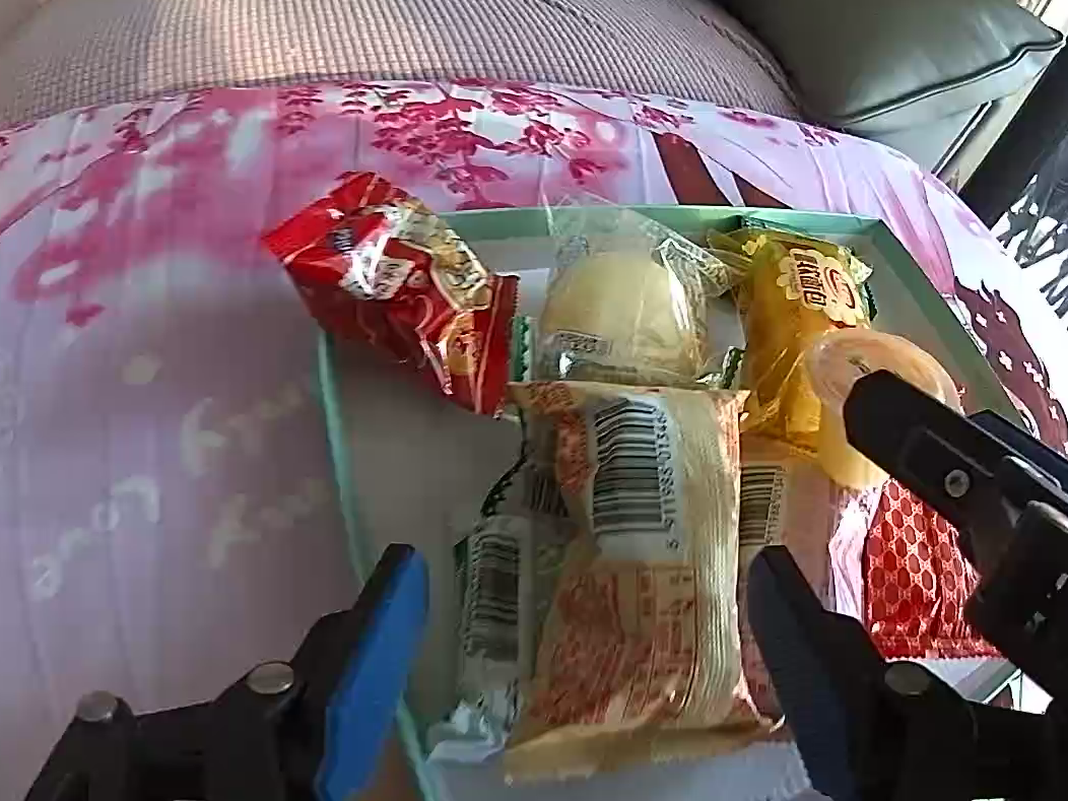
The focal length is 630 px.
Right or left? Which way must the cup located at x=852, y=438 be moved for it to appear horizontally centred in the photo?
Left.

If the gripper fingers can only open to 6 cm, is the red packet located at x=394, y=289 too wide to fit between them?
No.

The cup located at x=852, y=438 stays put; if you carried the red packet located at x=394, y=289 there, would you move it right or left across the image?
Right.

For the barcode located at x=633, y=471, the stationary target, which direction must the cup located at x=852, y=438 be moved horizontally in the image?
Left.

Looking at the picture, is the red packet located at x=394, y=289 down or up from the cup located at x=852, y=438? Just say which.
Up.

